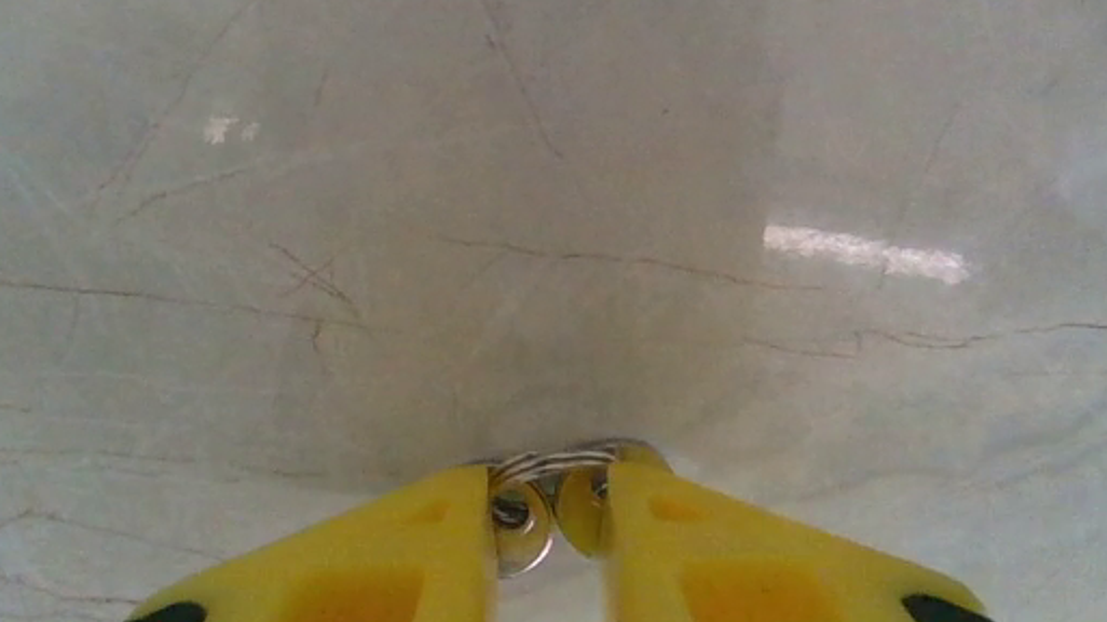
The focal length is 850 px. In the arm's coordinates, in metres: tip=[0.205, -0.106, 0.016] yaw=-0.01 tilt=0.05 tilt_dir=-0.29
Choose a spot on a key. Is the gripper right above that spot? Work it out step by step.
Key: pixel (529, 517)
Going straight down, the gripper lands at: (548, 491)
Offset right in the image ≈ -0.003 m
Offset up in the image ≈ -0.004 m
Image right, in the arm's axes = (cos(yaw), sin(yaw)) = (cos(-0.01), sin(-0.01)) = (1.000, -0.010)
Image up, in the arm's axes = (-sin(yaw), cos(yaw)) = (0.010, 1.000)
Move = offset right × image right + offset up × image up = -0.003 × (1.000, -0.010) + (-0.004) × (0.010, 1.000) = (-0.003, -0.004) m
New position = tip + move = (0.205, -0.106) + (-0.003, -0.004) = (0.202, -0.110) m
Distance to move = √((-0.003)² + (-0.004)²) = 0.005 m
Lined up (within 0.02 m)? 0.005 < 0.02, so yes
